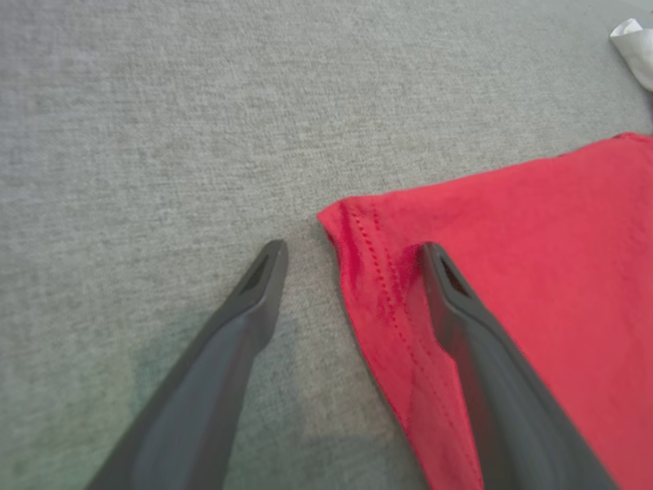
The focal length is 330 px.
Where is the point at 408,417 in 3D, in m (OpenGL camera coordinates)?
(0.023, -0.047, -0.091)

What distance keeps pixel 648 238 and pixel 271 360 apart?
0.18 m

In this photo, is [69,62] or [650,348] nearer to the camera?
[69,62]

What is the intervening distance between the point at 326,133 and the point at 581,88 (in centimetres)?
16.5

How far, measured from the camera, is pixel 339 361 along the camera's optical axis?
0.09 metres

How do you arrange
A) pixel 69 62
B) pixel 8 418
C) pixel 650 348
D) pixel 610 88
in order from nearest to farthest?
pixel 8 418
pixel 69 62
pixel 650 348
pixel 610 88

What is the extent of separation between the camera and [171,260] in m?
0.09

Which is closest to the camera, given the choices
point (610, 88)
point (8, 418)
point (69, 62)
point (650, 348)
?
point (8, 418)

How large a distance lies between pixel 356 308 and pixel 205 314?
40mm

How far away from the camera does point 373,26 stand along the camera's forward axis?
133 mm

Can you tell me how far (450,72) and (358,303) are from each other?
112 millimetres

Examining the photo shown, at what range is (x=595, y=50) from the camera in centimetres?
19.5

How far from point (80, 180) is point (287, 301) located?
0.06m

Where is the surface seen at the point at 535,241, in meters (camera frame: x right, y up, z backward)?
(0.081, 0.001, -0.123)

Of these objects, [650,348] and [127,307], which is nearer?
[127,307]

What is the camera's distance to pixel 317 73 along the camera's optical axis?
0.12 meters

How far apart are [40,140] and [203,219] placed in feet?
0.15

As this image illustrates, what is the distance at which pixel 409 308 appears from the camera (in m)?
0.10

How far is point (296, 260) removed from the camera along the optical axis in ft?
0.31

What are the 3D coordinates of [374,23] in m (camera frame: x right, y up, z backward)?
(0.020, 0.094, -0.134)

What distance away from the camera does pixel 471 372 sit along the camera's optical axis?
6.9cm

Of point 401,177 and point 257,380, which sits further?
point 401,177

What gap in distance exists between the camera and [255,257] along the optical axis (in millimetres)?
92
